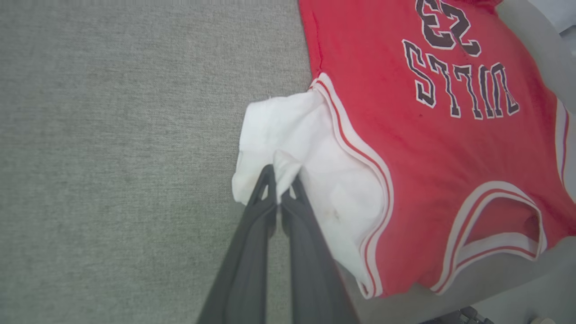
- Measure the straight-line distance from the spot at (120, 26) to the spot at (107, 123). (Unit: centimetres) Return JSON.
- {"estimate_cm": 6.9}
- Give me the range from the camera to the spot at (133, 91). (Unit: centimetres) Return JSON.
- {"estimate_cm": 13.4}
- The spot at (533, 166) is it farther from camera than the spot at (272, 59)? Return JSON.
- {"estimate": true}
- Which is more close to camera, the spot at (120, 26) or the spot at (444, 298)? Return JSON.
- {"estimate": "spot at (120, 26)"}
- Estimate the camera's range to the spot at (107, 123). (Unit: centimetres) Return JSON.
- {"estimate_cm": 12.7}
